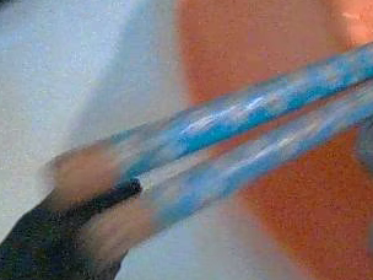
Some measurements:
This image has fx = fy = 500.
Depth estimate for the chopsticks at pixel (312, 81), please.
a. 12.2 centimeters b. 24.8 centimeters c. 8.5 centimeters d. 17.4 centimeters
c. 8.5 centimeters
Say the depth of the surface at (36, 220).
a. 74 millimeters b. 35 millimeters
a. 74 millimeters
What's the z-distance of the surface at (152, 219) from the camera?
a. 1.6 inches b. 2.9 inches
b. 2.9 inches
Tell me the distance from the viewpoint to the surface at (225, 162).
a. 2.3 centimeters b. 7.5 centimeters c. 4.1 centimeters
b. 7.5 centimeters
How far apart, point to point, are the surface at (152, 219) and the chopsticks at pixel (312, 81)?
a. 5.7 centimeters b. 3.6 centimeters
b. 3.6 centimeters
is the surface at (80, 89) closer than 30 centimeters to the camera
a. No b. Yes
b. Yes
